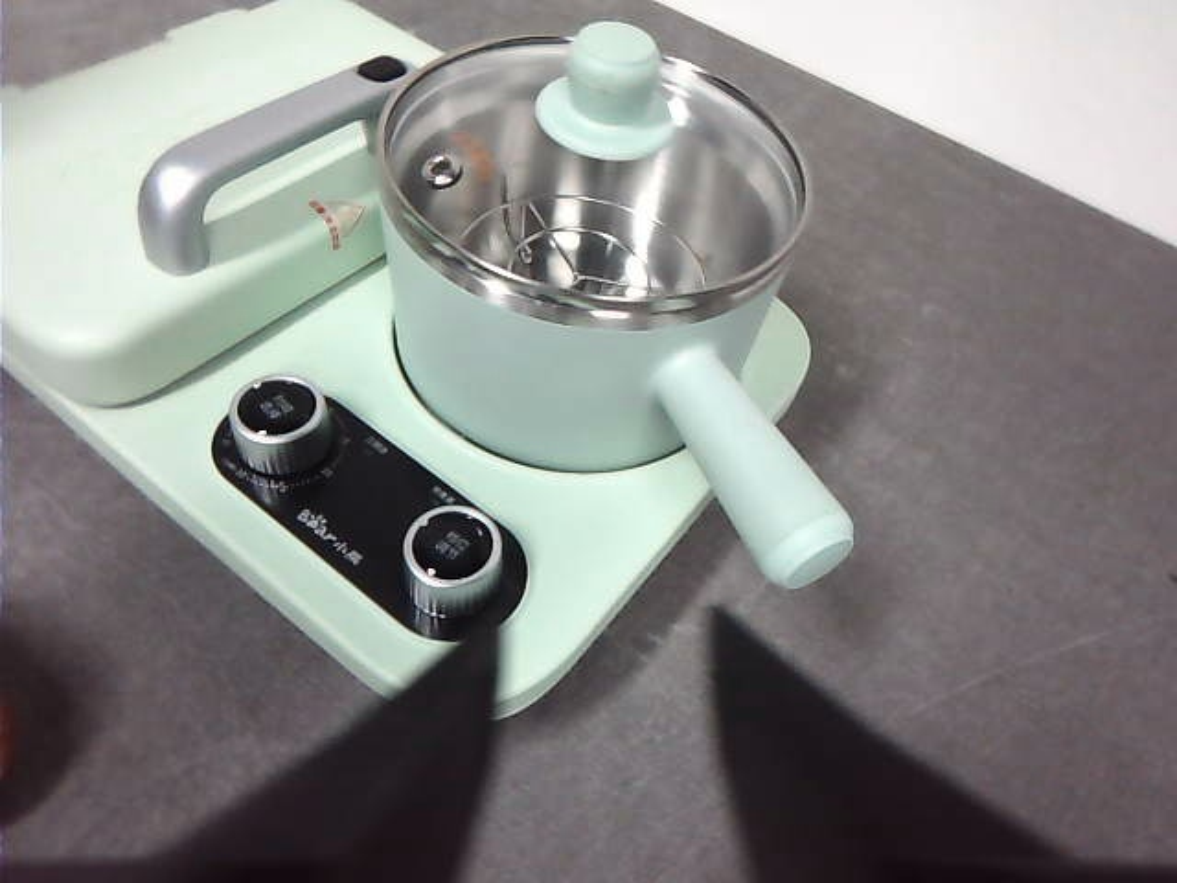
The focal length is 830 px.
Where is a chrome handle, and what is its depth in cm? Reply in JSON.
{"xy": [203, 164], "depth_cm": 29.9}
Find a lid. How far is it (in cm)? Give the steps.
Location: (585, 179)
Edge pixels: (386, 207), (797, 151)
Size in the image = sqrt((797 - 386)^2 + (207 - 151)^2) = 415 px
Physical size ≈ 14.9 cm
Depth = focal length * physical size / size in the image = 830 * 14.9 / 415 = 29.8 cm
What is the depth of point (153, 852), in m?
0.28
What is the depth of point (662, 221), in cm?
31.2
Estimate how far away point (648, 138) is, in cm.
28.3
